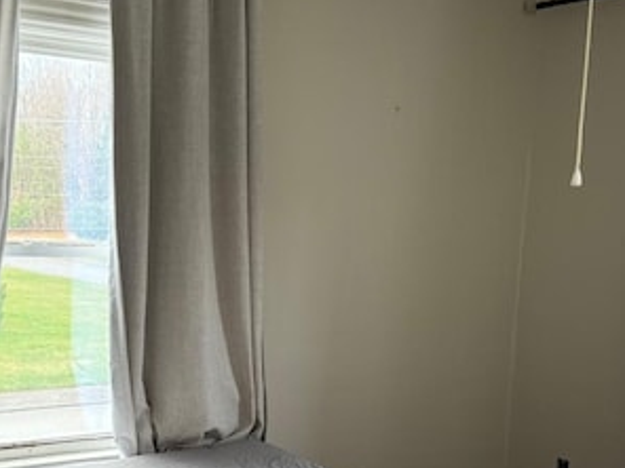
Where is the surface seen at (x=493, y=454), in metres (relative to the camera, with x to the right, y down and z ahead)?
(0.75, 0.93, 4.08)

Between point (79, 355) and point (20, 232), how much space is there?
0.45 meters

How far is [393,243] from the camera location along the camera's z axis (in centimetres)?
376

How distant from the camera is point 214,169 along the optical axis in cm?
320

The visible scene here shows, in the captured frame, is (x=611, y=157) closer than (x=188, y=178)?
No

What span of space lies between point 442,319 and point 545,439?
65cm

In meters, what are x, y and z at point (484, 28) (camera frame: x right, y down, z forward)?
(0.67, -0.80, 3.95)

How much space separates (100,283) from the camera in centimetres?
317

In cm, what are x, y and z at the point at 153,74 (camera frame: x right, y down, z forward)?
(-50, -50, 307)

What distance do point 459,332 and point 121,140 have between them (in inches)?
65.9

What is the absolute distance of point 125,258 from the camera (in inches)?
117

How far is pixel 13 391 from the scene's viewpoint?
3.02m

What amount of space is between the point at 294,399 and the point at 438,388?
2.21 feet

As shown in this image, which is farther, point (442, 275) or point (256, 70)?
point (442, 275)

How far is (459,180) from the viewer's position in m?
3.92

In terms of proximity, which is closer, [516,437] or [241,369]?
[241,369]

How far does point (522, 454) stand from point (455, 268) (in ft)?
2.76

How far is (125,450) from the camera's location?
3.05 metres

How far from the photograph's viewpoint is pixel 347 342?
3.66 metres

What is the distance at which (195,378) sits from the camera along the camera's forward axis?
10.2 feet

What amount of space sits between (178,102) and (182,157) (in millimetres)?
171
